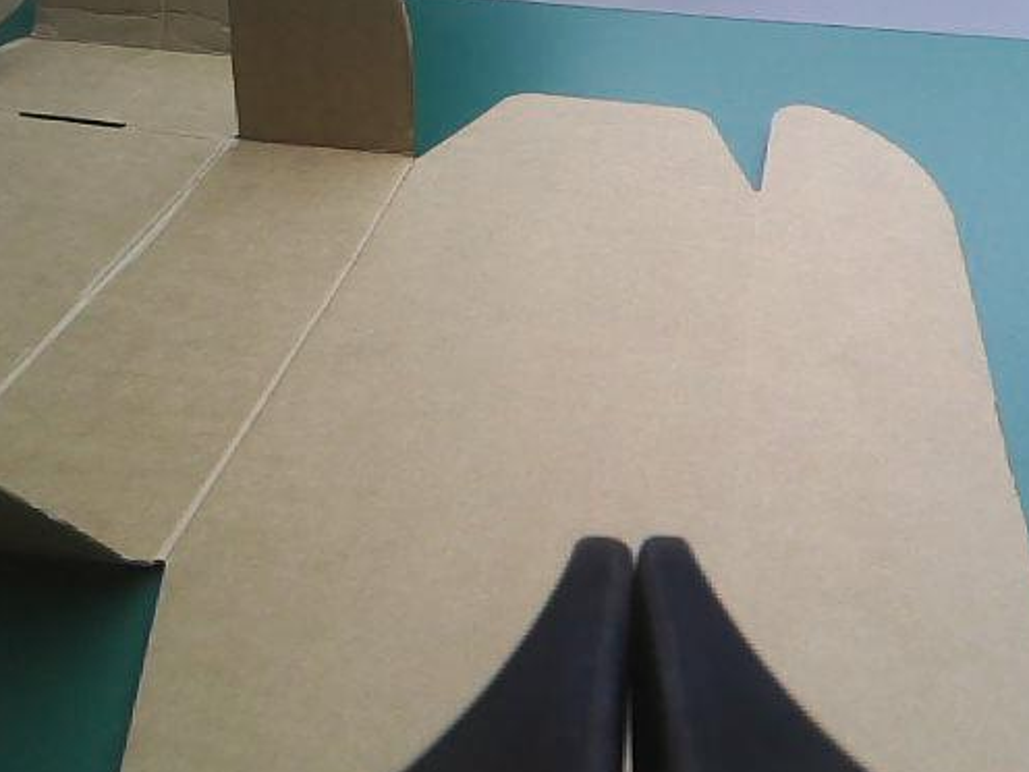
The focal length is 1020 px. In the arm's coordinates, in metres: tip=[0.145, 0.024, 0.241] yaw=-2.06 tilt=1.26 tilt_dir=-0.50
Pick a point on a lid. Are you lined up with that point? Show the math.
Lid: at (644, 306)
Spot straight below the gripper: below the image
Offset right in the image ≈ 0.016 m
Offset up in the image ≈ 0.286 m
Image right, in the arm's axes = (cos(yaw), sin(yaw)) = (cos(-2.06), sin(-2.06)) = (-0.470, -0.883)
Image up, in the arm's axes = (-sin(yaw), cos(yaw)) = (0.883, -0.470)
Move = offset right · image right + offset up · image up = 0.016 · (-0.470, -0.883) + 0.286 · (0.883, -0.470) = (0.245, -0.149) m
New position = tip + move = (0.145, 0.024) + (0.245, -0.149) = (0.390, -0.125) m
Distance to move = √(0.245² + (-0.149)²) = 0.287 m
Lined up (within 0.02 m)? 0.287 ≥ 0.02, so no
